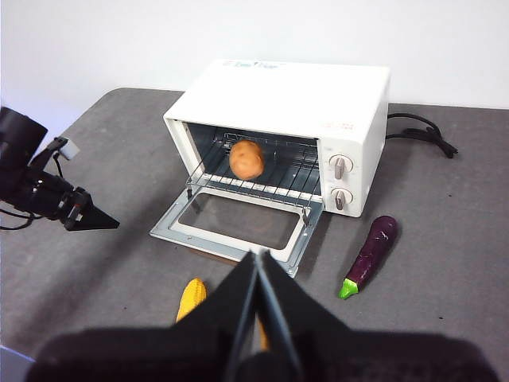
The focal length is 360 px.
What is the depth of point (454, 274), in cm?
56.7
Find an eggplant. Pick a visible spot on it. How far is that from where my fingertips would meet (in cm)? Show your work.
Where the fingertips would meet: at (260, 259), depth ≈ 13.4 cm
Eggplant: at (382, 234), depth ≈ 59.0 cm
Ahead = object depth - fingertip depth = 59.0 - 13.4 = 45.6 cm
Right of the fingertips ≈ 20.0 cm
Down from the fingertips ≈ 4.7 cm
Straight-line distance = sqrt(ahead^2 + right^2 + down^2) = sqrt(45.6^2 + 20.0^2 + 4.7^2) = 50.0 cm
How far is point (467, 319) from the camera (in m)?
0.52
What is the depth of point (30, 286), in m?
0.68
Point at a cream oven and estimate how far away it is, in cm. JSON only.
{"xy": [315, 117], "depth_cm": 56.5}
